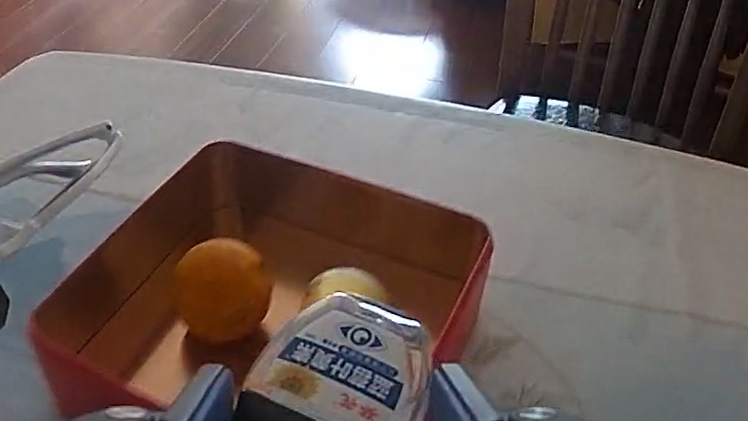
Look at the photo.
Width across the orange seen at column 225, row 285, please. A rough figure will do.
~5 cm.
